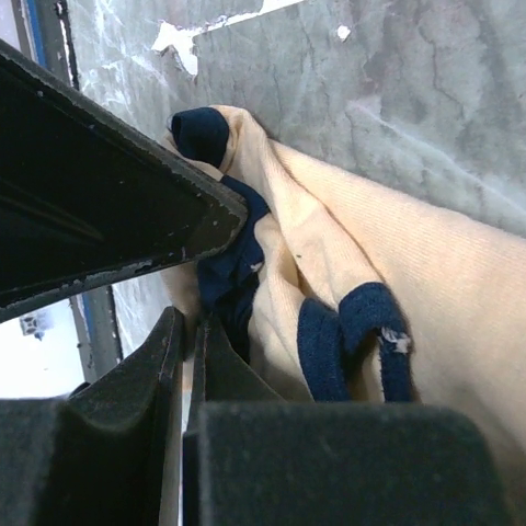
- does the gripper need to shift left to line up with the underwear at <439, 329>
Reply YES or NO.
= NO
